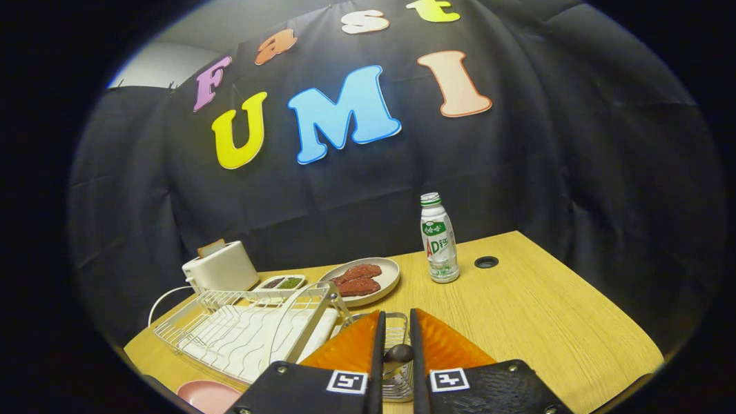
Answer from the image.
Q1. Judging by depth only, is the white dish rack seen at [247, 328] nearer to the viewer than the table seen at [537, 325]? Answer yes or no.
A1. No.

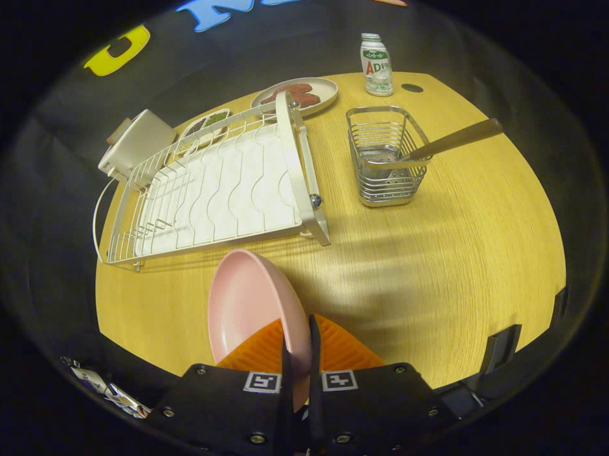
Q2. Judging by depth only, is the dish rack seen at [221, 186] nearer to the viewer than the point at [298, 175]? Answer yes or no.
A2. No.

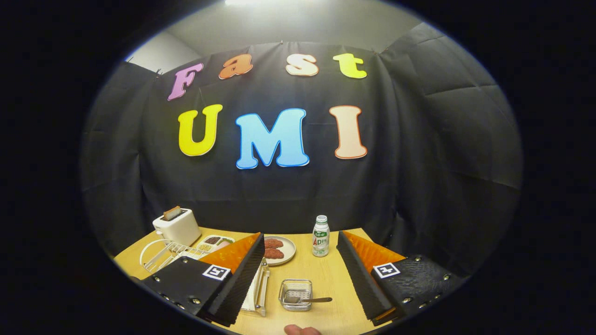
Q3. Judging by depth only, is the point at [377, 136] nearer to the viewer than the square black-and-white marker tag seen at [217, 272]? Answer yes or no.
A3. No.

